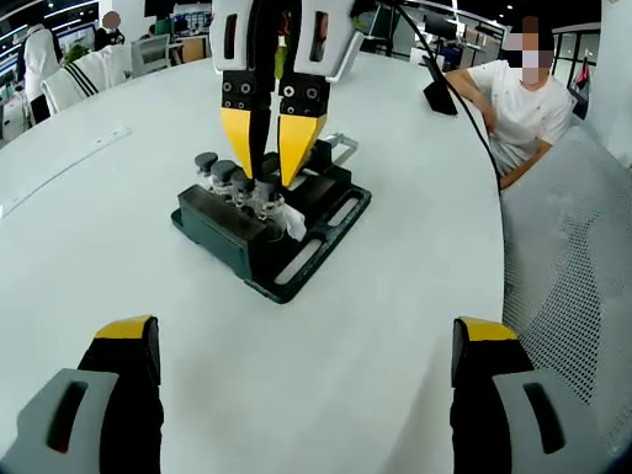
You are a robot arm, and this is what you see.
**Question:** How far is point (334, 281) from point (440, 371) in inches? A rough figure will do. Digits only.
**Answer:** 4

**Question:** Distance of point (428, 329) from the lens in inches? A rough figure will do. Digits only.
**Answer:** 7

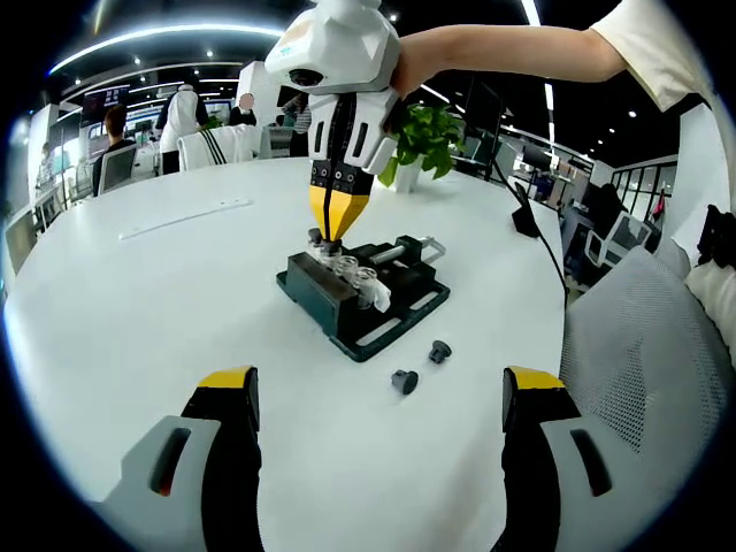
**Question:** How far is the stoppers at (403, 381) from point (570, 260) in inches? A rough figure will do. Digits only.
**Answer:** 118

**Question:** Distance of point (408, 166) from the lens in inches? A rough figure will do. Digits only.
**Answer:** 26

